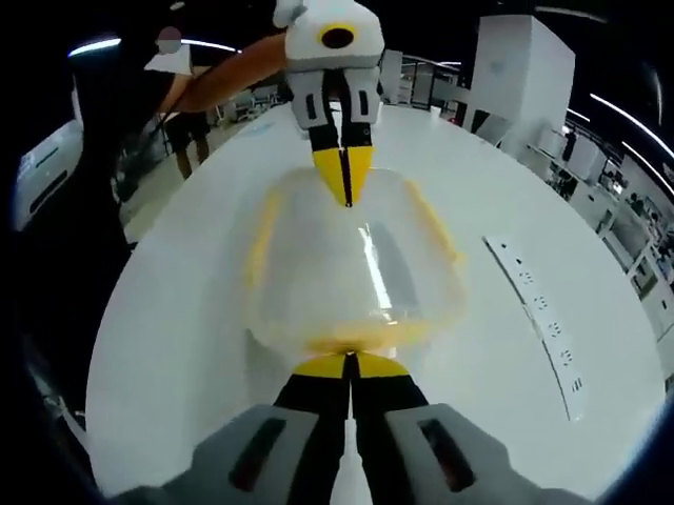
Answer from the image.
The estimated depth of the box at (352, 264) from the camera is 24.3 cm.
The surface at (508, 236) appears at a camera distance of 30.4 cm.
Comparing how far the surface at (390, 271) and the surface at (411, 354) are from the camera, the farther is the surface at (390, 271).
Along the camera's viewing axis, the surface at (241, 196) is 35.1 cm out.
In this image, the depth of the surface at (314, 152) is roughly 16.2 cm.
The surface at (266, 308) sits 19.8 cm from the camera.
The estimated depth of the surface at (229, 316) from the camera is 19.2 cm.
